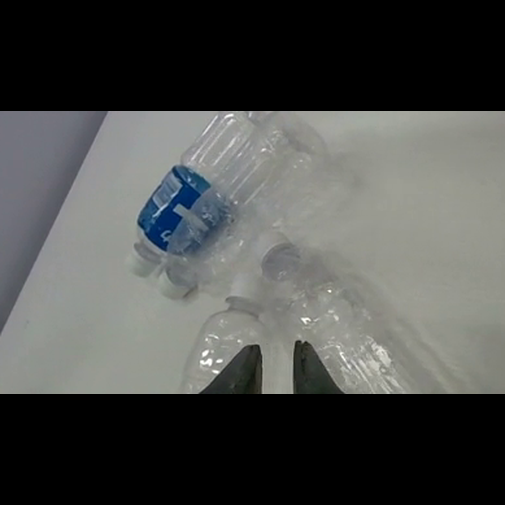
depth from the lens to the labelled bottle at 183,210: 48 cm.
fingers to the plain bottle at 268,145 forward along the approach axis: 26 cm.
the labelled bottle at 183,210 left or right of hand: Left.
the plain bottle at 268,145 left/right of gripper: Left.
